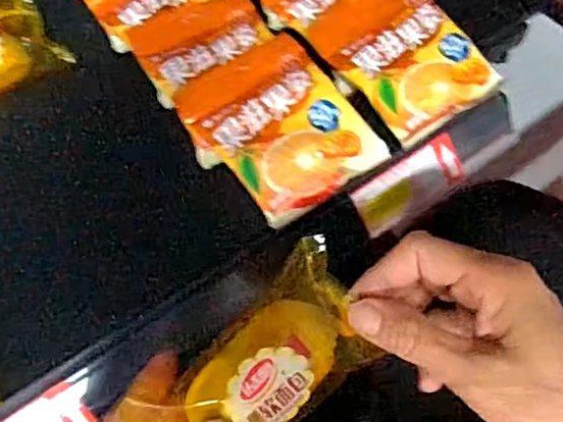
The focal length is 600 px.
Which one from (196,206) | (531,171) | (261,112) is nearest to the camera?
(261,112)

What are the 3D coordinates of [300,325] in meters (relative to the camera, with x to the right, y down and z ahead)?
(0.008, 0.052, 0.273)

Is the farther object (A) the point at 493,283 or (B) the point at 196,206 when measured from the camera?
(B) the point at 196,206

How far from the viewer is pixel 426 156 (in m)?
0.456

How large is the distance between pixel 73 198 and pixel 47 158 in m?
0.039

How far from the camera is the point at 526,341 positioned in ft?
0.823

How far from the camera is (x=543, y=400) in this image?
243 mm

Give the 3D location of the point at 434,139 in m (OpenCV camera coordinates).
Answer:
(0.116, -0.054, 0.458)

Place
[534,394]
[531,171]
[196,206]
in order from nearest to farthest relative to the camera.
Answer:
[534,394], [196,206], [531,171]

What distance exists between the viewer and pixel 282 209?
16.36 inches

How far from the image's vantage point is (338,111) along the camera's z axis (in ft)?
1.415

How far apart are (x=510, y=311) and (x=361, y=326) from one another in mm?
66

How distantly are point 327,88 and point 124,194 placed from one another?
206 millimetres

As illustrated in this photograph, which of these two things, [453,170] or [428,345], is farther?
[453,170]

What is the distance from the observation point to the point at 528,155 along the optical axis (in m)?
0.960

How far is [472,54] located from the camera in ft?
1.508

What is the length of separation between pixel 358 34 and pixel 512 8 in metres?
0.634

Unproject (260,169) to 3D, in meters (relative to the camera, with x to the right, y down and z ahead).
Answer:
(-0.015, -0.029, 0.419)

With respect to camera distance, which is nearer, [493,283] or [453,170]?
[493,283]

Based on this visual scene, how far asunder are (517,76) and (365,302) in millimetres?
822

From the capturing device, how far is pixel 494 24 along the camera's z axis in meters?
1.007

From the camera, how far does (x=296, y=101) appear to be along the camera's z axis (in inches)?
17.00

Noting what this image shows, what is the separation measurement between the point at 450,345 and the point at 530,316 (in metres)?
0.036
